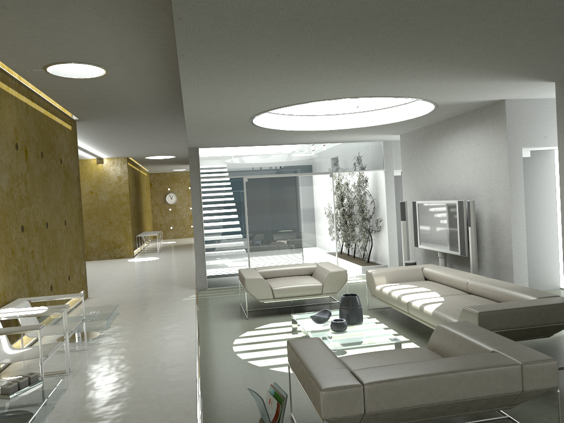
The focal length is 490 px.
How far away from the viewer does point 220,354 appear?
17.2 feet

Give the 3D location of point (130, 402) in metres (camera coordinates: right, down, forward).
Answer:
(-1.26, 1.60, 4.08)

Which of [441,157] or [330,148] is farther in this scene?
[330,148]

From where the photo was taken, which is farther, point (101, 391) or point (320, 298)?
point (320, 298)

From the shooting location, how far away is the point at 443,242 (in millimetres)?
7313

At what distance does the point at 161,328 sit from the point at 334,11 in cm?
496

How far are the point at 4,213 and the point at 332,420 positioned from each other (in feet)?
14.6

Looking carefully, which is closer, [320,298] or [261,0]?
[261,0]

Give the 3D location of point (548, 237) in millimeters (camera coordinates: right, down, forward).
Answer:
(3459, 340, 6344)

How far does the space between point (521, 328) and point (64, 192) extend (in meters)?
6.91

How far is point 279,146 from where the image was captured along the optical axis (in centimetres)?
956

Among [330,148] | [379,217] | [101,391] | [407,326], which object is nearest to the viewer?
[101,391]

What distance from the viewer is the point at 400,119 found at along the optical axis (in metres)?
7.32

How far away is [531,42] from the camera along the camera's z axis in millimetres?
3698

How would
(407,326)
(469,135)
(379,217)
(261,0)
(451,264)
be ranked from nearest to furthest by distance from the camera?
(261,0) → (407,326) → (469,135) → (451,264) → (379,217)

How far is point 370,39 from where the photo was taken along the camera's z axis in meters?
3.40

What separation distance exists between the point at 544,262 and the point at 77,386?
5.69 m

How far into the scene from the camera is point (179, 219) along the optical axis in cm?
2404

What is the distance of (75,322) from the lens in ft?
18.0

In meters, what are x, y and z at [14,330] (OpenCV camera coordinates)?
(-2.23, 0.99, 4.07)

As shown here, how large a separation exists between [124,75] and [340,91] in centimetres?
287

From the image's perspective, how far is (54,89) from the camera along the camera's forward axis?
21.8 ft

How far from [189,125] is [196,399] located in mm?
3763
